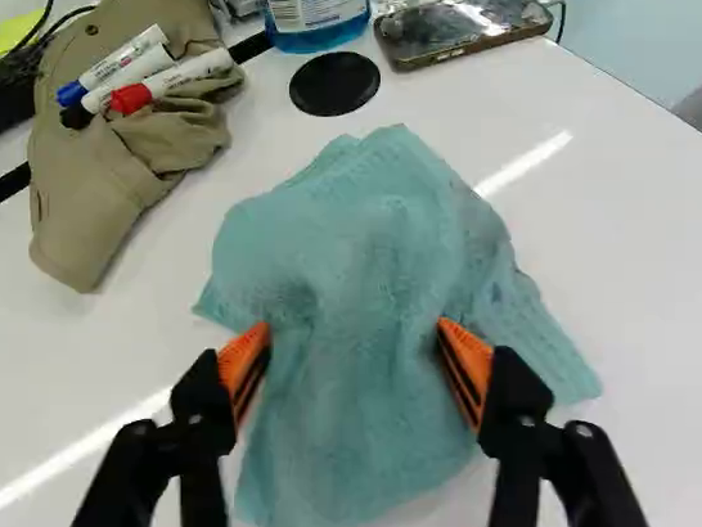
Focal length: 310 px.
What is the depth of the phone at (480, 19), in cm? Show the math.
Actual span ≈ 16.6 cm
Endpoints: (381, 47), (540, 3)
Apparent span = √((540 − 381)² + (47 − 3)²) = 165 px
Depth = focal length × actual span / apparent span = 310 × 16.6 / 165 = 31.2 cm
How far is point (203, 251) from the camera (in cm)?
24.3
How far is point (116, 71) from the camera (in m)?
0.286
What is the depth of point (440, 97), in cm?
27.9
